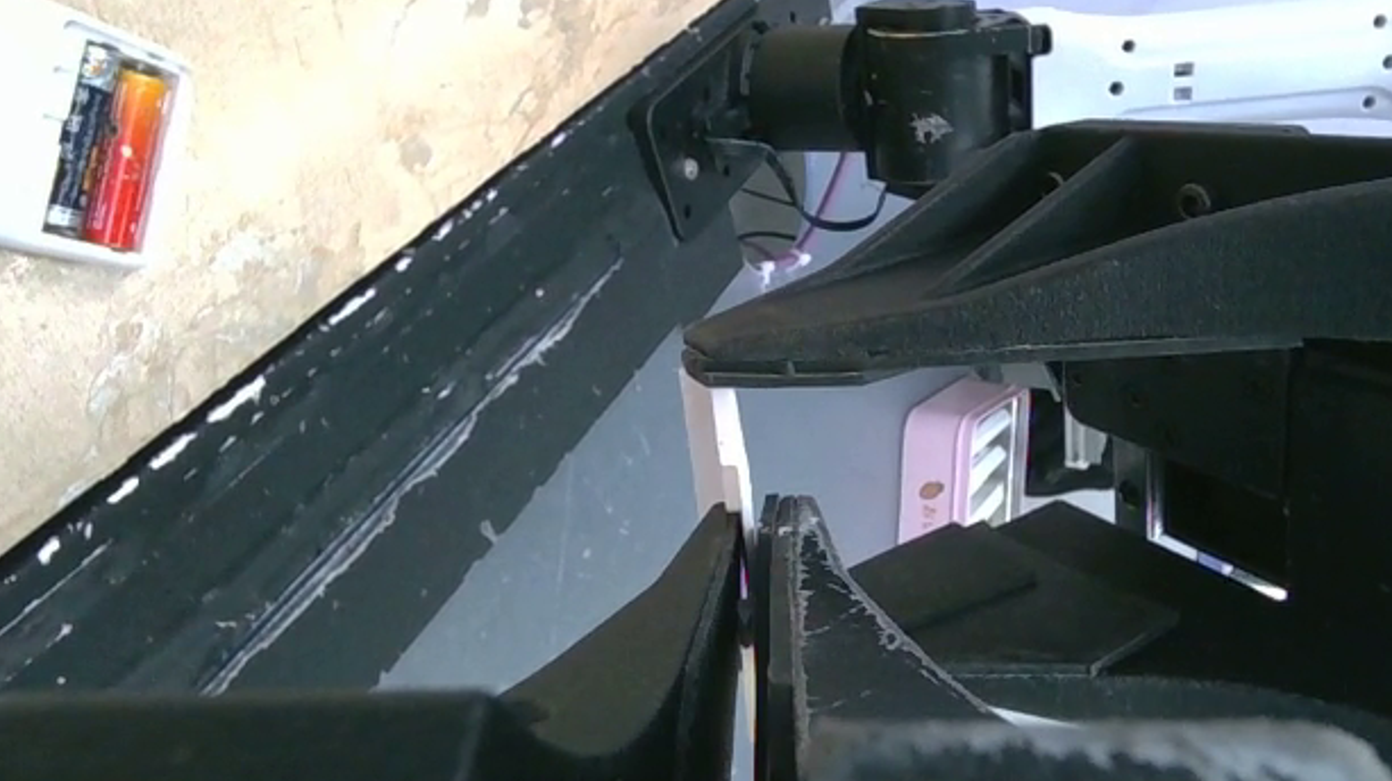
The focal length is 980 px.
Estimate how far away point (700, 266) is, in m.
0.480
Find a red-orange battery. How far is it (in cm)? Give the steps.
Position in the image: (119, 207)
Edges: (109, 246), (145, 70)
Apparent span = sqrt((145 - 109)**2 + (246 - 70)**2) = 180 px
Real span ~ 4.3 cm
Depth = focal length * real span / apparent span = 980 * 4.3 / 180 = 23.4 cm
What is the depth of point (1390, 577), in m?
0.142
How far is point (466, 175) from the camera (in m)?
0.344
